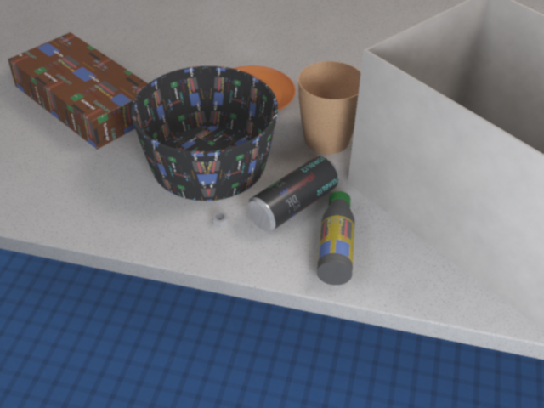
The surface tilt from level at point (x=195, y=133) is 1 degree.
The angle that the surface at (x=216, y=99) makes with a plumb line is 10 degrees.
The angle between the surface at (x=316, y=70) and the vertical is 3 degrees.
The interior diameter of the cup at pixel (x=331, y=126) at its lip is 0.096 m.
